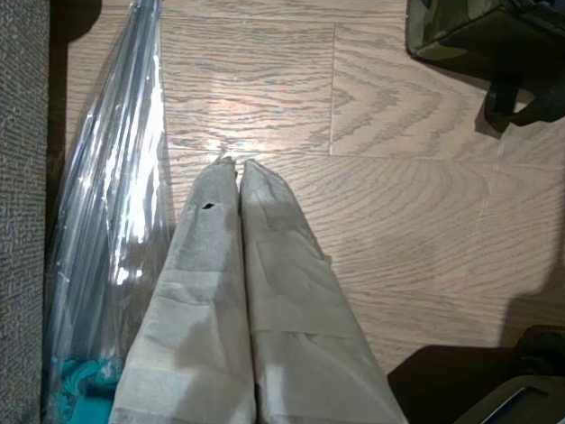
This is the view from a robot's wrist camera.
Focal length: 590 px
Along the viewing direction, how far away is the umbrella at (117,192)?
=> 51.0 centimeters
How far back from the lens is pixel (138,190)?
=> 51.5 centimeters
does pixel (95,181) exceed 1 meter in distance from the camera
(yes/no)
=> no
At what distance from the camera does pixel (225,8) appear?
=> 58.3 centimeters
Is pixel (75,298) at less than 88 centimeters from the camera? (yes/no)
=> yes
